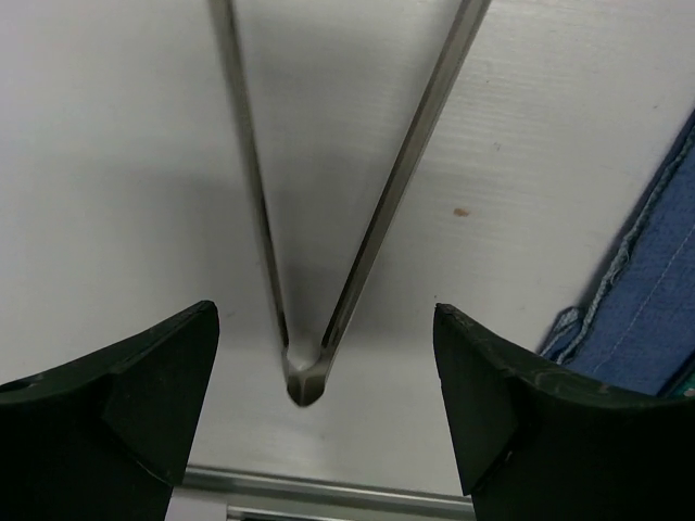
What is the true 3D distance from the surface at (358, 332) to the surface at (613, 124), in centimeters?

Roughly 14.0 centimeters

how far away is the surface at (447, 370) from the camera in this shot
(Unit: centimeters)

Roughly 13.0 centimeters

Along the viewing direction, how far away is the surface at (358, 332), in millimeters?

Roughly 216 millimeters

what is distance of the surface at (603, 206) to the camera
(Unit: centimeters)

Roughly 17.5 centimeters

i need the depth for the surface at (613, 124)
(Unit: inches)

Roughly 6.2 inches

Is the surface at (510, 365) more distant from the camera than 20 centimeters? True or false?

False

